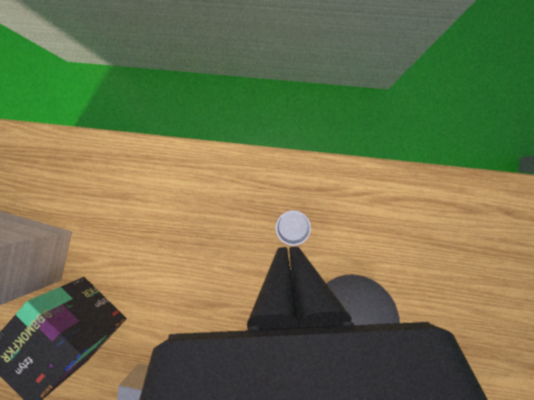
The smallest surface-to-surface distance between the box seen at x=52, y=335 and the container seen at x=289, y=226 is 17.1 cm.
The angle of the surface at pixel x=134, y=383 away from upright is 0°.
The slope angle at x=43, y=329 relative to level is 0°.
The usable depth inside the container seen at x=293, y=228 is 1.3 cm.
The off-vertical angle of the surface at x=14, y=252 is 0°.
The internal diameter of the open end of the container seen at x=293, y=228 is 2.8 cm.
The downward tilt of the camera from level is 85°.
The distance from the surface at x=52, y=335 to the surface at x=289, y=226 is 20.7 cm.
